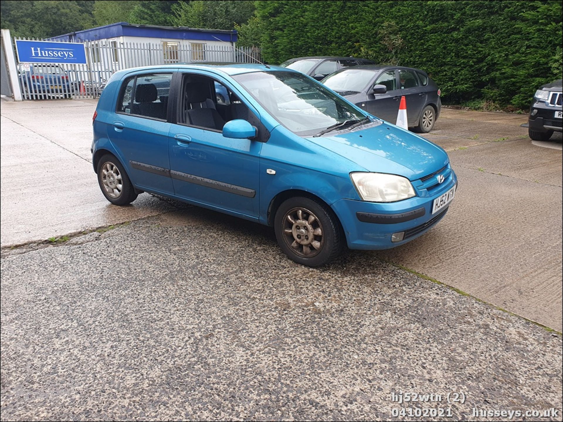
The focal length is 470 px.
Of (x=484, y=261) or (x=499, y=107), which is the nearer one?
(x=484, y=261)

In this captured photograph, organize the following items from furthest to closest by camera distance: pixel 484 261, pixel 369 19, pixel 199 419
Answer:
pixel 369 19
pixel 484 261
pixel 199 419

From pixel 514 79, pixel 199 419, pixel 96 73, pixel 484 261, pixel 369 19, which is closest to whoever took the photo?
pixel 199 419

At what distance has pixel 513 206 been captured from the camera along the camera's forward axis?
179 inches

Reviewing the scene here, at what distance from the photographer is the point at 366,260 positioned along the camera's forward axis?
391 centimetres

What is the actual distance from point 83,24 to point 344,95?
16.6 ft

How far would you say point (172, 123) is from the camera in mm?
4414

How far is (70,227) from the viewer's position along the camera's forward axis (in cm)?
454

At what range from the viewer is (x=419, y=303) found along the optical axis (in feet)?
10.5

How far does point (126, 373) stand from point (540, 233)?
2.44m

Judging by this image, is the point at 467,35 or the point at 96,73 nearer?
the point at 467,35

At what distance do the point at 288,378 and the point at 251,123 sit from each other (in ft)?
7.33

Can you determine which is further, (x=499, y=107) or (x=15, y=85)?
(x=15, y=85)

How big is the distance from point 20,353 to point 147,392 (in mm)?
632

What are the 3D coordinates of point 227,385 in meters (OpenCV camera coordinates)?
(-0.27, 0.89, 2.39)

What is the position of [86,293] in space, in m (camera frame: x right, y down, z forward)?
(-1.31, 0.56, 3.13)

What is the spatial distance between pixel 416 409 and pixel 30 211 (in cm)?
265

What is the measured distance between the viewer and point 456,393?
7.61 ft

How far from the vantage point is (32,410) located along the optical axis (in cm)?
203

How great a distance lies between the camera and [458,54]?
43.6 feet

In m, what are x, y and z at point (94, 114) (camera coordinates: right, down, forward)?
(-2.05, -1.07, 5.13)

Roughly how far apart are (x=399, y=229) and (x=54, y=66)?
58.9 ft

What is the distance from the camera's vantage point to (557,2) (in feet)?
34.7
